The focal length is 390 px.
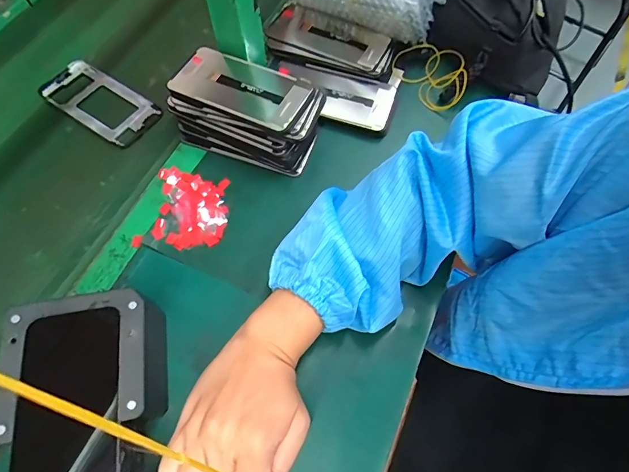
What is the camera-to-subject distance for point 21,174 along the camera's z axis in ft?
1.55

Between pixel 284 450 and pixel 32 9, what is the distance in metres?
0.70

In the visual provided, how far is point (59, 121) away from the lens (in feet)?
1.63

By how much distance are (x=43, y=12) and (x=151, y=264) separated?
0.47 metres

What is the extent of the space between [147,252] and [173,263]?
0.103 feet

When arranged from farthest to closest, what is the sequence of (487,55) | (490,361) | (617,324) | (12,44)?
(12,44)
(487,55)
(490,361)
(617,324)

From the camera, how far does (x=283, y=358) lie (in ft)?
1.06

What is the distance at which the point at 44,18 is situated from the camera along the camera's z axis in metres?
0.58

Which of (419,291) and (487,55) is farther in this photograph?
(487,55)

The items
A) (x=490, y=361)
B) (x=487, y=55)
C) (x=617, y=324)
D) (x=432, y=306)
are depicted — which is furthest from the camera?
(x=487, y=55)

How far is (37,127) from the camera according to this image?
496mm

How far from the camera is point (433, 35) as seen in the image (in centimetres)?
52.7

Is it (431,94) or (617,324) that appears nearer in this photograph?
(617,324)

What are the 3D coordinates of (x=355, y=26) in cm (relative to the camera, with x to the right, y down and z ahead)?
(5.5, -28.1, 52.0)

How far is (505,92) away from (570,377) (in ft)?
1.24

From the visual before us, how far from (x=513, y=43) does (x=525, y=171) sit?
257 mm

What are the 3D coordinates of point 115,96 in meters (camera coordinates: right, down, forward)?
(-0.260, -0.182, 0.510)

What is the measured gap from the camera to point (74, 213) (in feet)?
1.48

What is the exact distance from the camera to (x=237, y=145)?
17.58 inches

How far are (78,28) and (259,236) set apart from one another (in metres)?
0.44

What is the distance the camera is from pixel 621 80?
1.86m

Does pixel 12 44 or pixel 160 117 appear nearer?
pixel 160 117

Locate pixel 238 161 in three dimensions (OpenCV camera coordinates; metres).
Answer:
(-0.091, -0.089, 0.465)
